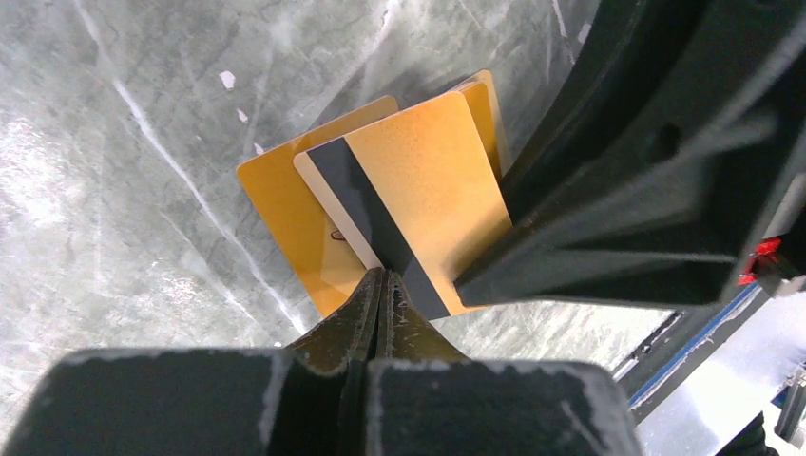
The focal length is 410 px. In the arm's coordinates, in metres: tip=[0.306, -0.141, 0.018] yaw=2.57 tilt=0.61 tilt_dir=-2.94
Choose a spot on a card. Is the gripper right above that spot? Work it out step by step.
Card: at (404, 171)
Spot straight below the gripper: (374, 264)
Gap right in the picture ≈ 0.002 m
Gap up in the picture ≈ 0.044 m
Picture right, in the arm's axes = (cos(yaw), sin(yaw)) = (cos(2.57), sin(2.57)) = (-0.841, 0.541)
Picture up, in the arm's axes = (-sin(yaw), cos(yaw)) = (-0.541, -0.841)
Move = gap right * picture right + gap up * picture up = 0.002 * (-0.841, 0.541) + 0.044 * (-0.541, -0.841) = (-0.025, -0.036) m
Goal = tip + move = (0.306, -0.141) + (-0.025, -0.036) = (0.281, -0.177) m
Length of the move = sqrt((-0.025)^2 + (-0.036)^2) = 0.044 m
Lined up (within 0.02 m)? 0.044 >= 0.02, so no
